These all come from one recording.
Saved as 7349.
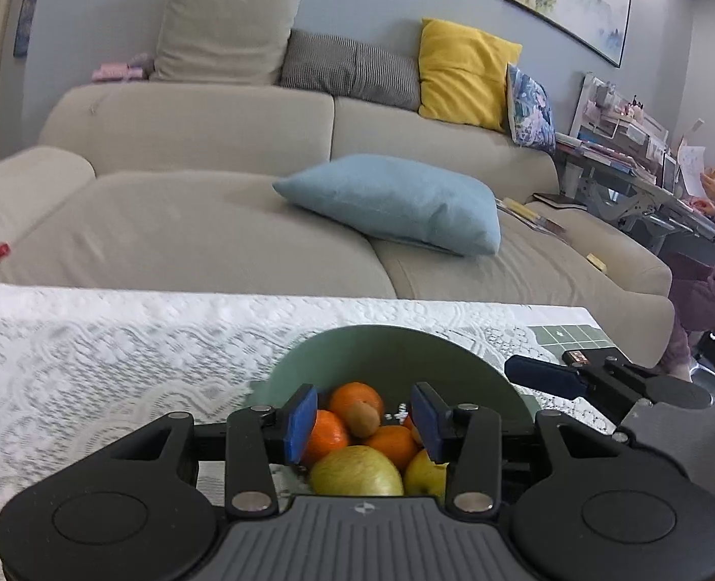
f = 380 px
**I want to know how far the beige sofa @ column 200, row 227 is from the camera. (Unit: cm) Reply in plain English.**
Maybe 61.5 cm.

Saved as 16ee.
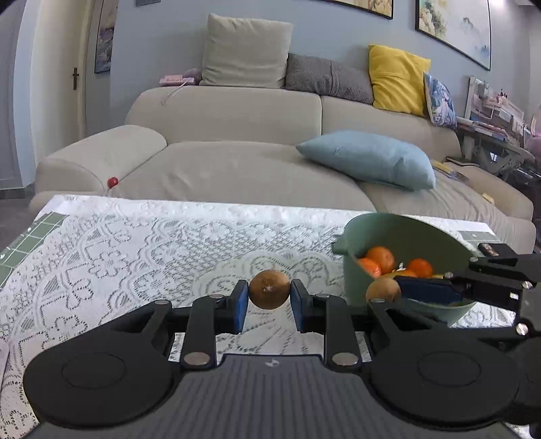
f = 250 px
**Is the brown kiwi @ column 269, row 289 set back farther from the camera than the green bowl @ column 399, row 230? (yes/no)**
No

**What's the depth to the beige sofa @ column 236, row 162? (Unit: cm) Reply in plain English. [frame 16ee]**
Around 73.1 cm.

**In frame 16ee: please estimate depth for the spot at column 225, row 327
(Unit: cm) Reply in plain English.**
Maybe 10.0 cm.

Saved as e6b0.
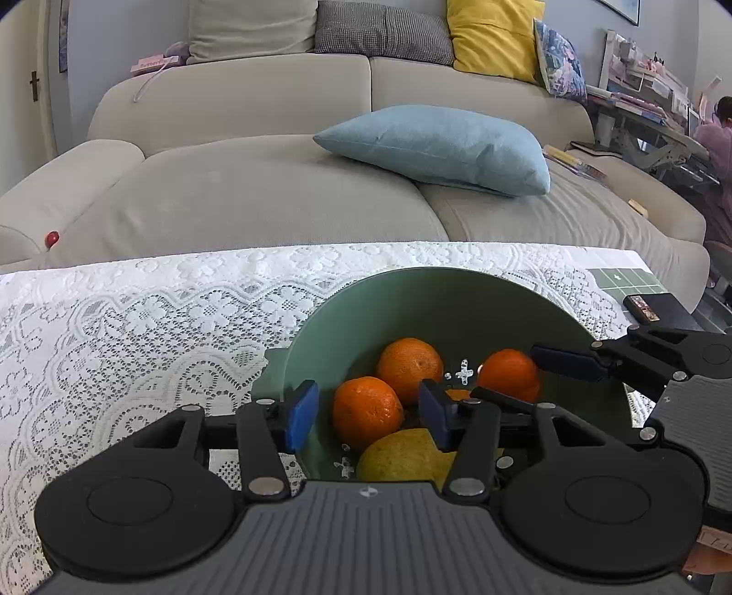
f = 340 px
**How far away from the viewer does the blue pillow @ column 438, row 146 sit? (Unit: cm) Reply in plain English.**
Depth: 55.2 cm.

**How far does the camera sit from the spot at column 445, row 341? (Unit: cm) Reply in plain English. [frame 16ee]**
The depth is 5.5 cm.

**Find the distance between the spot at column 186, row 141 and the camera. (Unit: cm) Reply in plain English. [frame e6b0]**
Close to 86.7 cm.

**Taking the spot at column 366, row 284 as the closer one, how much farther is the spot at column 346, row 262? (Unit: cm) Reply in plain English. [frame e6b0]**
Depth difference is 16.5 cm.

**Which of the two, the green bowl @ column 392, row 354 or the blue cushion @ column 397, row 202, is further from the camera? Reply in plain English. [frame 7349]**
The blue cushion is the farther one.

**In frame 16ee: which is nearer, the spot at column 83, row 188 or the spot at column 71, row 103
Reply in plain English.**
It looks like the spot at column 83, row 188 is nearer.

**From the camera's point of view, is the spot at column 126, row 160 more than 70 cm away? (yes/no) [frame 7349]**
Yes

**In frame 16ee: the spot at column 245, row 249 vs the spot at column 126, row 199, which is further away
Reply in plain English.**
The spot at column 126, row 199 is further away.

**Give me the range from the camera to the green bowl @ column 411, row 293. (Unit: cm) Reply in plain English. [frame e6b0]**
Around 23.7 cm.

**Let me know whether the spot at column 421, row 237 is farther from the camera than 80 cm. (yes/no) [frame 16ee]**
No

